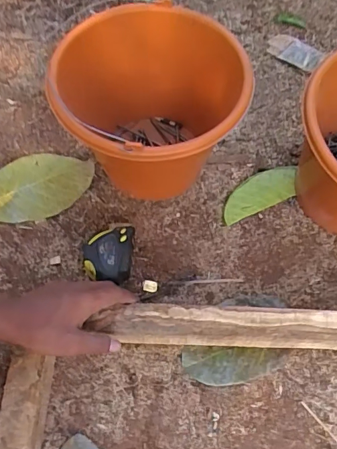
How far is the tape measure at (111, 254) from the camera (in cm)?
59.3
